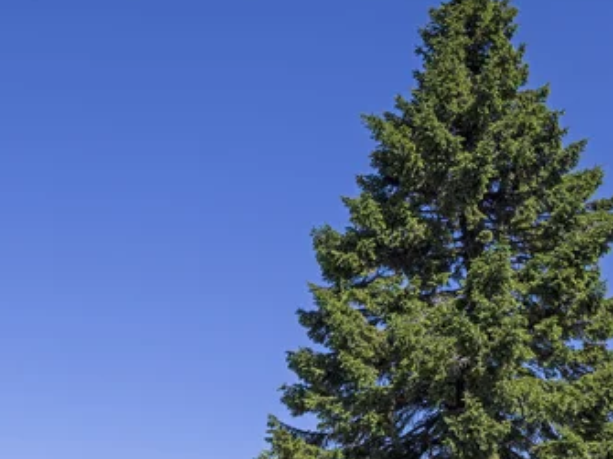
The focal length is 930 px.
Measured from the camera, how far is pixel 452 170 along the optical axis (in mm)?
25387

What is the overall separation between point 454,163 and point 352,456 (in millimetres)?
8369

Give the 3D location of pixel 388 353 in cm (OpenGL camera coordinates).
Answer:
(212, -319, -2372)

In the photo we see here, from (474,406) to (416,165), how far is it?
708cm

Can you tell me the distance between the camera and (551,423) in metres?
23.2

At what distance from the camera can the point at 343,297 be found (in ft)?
80.6

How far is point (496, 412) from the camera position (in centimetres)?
2312

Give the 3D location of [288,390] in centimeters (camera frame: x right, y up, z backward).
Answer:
(-49, -442, -2545)

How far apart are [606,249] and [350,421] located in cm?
864

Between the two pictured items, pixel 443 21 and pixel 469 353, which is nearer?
pixel 469 353

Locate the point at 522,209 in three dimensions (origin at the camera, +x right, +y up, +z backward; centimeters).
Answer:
(610, 57, -2606)

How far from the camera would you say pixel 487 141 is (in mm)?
25232

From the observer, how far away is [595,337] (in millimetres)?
24809

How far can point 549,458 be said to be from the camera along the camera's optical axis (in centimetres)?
2264

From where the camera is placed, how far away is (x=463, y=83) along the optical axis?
26648 mm

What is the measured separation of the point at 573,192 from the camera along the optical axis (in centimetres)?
2620

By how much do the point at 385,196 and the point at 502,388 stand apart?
7.49 meters

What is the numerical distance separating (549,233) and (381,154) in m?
5.29

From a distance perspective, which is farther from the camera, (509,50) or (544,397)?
(509,50)

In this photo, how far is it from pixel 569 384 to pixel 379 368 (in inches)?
190

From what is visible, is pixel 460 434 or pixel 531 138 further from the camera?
pixel 531 138
